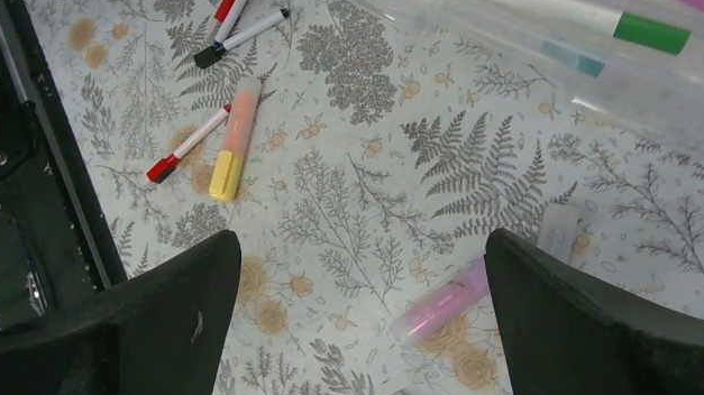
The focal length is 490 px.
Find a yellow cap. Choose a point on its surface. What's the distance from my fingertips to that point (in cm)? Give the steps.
Where the fingertips would meet: pixel (362, 240), depth ≈ 14.9 cm
Yellow cap: pixel (229, 163), depth ≈ 43.7 cm
Ahead = object depth − fingertip depth = 43.7 − 14.9 = 28.8 cm
Right of the fingertips ≈ -12.1 cm
Down from the fingertips ≈ -3.4 cm
Straight-line distance = √(ahead² + right² + down²) = √(28.8² + (-12.1)² + (-3.4)²) = 31.4 cm
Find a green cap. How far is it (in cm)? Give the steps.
Position in the image: (642, 31)
Edges: (617, 24), (685, 43)
Size in the image = √((685 − 617)² + (43 − 24)²) = 71 px
Physical size ≈ 3.0 cm
Depth = focal length × physical size ÷ size in the image = 490 × 3.0 ÷ 71 = 20.7 cm
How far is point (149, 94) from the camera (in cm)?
50.4
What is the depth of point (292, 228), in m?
0.42
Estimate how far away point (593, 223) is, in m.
0.35
